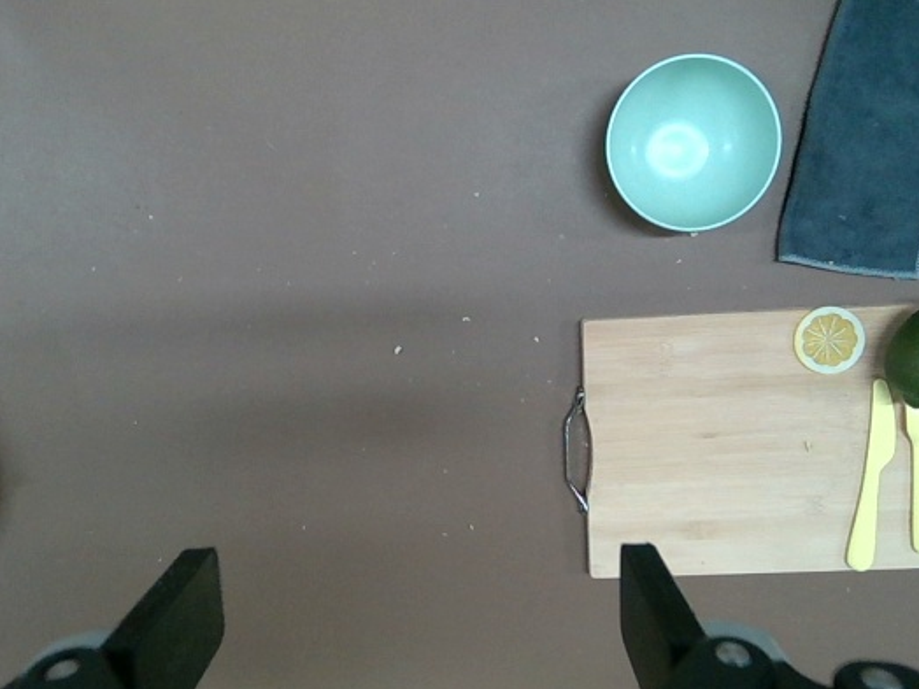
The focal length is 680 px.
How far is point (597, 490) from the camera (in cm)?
59.9
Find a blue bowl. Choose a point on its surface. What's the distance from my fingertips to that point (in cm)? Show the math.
Where the fingertips would meet: at (422, 556), depth ≈ 16.4 cm
Blue bowl: at (695, 130), depth ≈ 55.2 cm
Ahead = object depth − fingertip depth = 55.2 − 16.4 = 38.8 cm
Right of the fingertips ≈ 19.7 cm
Down from the fingertips ≈ -20.6 cm
Total distance = √(ahead² + right² + down²) = √(38.8² + 19.7² + (-20.6)²) = 48.1 cm
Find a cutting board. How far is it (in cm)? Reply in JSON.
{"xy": [726, 447], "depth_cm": 58.9}
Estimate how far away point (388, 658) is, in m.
0.643
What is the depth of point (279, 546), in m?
0.631
